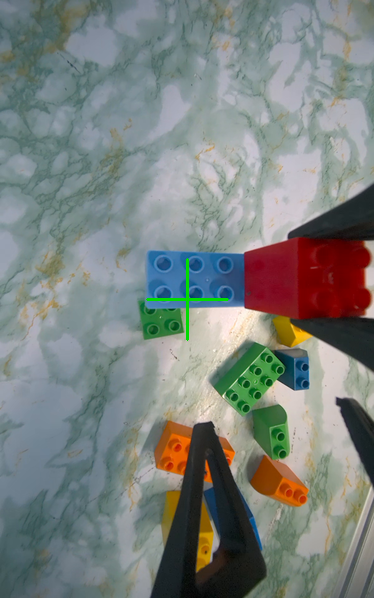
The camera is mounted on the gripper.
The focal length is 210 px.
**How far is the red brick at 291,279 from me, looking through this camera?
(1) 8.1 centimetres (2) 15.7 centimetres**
1

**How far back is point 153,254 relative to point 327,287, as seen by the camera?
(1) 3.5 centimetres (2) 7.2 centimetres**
1

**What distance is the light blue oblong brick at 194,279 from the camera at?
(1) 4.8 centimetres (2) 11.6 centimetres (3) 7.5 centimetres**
2

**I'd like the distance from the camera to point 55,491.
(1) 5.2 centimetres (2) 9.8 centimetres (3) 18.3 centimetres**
3

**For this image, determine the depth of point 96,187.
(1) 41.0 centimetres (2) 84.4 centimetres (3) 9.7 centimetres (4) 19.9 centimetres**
4

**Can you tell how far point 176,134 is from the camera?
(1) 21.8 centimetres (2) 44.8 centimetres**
1

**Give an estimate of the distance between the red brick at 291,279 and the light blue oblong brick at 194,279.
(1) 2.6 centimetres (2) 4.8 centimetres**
2

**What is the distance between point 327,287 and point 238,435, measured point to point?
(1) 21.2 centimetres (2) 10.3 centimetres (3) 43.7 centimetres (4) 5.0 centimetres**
1

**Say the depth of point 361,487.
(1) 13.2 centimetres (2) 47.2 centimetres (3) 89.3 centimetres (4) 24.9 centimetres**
4

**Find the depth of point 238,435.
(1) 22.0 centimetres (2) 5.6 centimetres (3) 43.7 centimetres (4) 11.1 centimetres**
1

